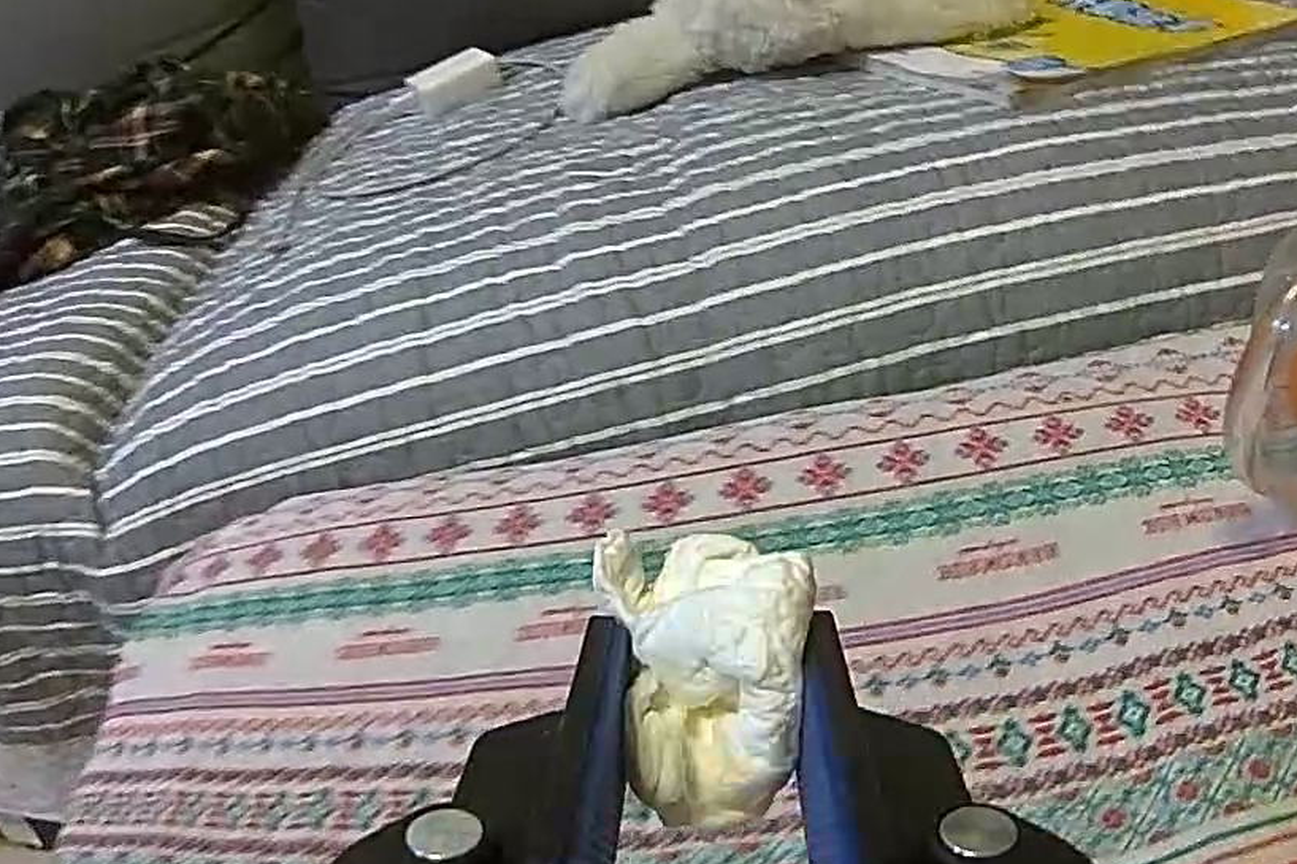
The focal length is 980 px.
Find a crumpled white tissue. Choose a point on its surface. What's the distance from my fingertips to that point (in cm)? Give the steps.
Where the fingertips would meet: at (719, 680), depth: about 12.9 cm
Crumpled white tissue: at (714, 687), depth: about 10.3 cm
Forward = object depth - fingertip depth = 10.3 - 12.9 = -2.6 cm
Right of the fingertips: about -0.1 cm
Down from the fingertips: about -0.7 cm
Straight-line distance = sqrt(forward^2 + right^2 + down^2) = sqrt((-2.6)^2 + (-0.1)^2 + (-0.7)^2) = 2.7 cm
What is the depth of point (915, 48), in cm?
53.1
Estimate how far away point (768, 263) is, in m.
0.397
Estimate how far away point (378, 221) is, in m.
0.515
